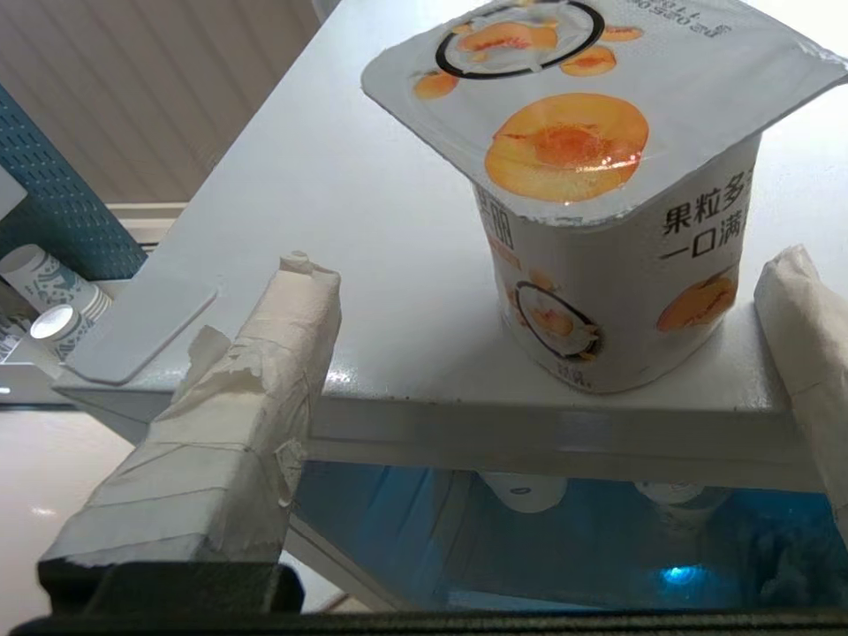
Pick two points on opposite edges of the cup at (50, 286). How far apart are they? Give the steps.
Actual size ≈ 11.8 cm
Opposite edges: (5, 256), (82, 308)
Size in the image = √((82 - 5)² + (308 - 256)²) = 93 px
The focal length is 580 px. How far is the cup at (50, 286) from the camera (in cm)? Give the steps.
Depth = focal length × actual size / size in the image = 580 × 11.8 / 93 = 73.6 cm
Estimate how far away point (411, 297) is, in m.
0.145
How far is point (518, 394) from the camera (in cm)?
13.2
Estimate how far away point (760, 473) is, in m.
0.122
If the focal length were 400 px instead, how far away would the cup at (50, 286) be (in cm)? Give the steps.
Depth = focal length × actual size / size in the image = 400 × 11.8 / 93 = 50.8 cm
